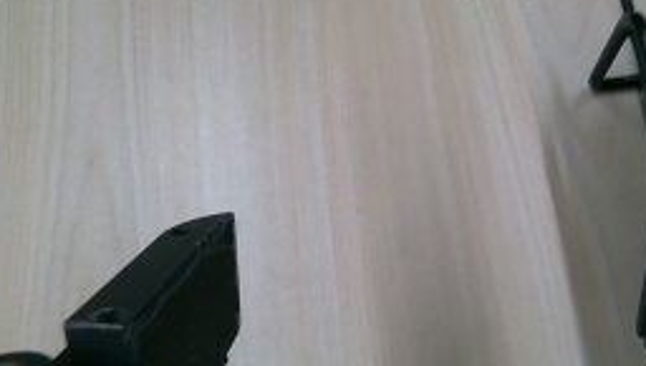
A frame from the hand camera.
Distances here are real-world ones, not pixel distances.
1. how far the spot at (644, 359) from the spot at (493, 34)
roughly 0.116 m
2. how far the spot at (629, 172) from the spot at (622, 268)
roughly 0.031 m
3. how far the spot at (218, 281) from the spot at (430, 349)
roughly 0.102 m
4. distance camera the spot at (430, 349)
Estimated at 0.161 m.
